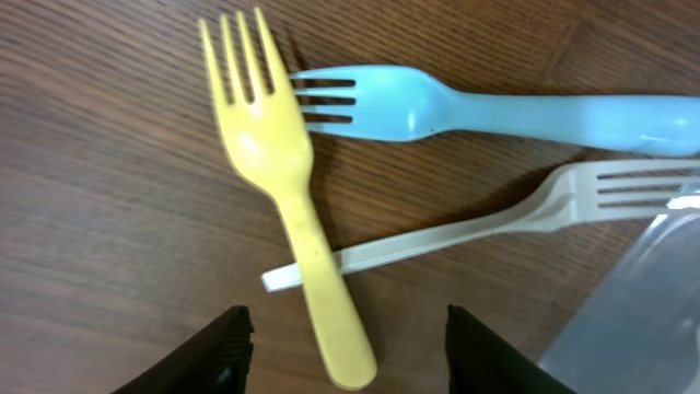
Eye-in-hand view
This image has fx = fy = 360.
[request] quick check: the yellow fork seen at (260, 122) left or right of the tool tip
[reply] Left.
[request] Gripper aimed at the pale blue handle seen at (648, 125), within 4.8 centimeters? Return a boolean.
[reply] False
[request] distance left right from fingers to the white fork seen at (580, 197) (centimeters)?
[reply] 9.3 centimeters to the right.
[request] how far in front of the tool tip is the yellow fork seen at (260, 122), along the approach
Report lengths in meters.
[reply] About 0.037 meters.
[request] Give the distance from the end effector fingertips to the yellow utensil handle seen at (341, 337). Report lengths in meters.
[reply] About 0.060 meters.
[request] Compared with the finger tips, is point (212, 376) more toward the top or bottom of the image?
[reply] Bottom.
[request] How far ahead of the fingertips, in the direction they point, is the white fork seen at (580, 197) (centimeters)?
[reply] About 5.7 centimeters.
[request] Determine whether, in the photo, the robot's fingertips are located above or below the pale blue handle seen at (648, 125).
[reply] Below.
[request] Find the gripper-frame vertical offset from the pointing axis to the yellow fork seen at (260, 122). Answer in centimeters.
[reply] 4.5 centimeters up.
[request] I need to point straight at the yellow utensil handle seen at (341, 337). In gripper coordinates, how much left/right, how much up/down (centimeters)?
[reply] 0.3 centimeters to the left; 4.6 centimeters down.
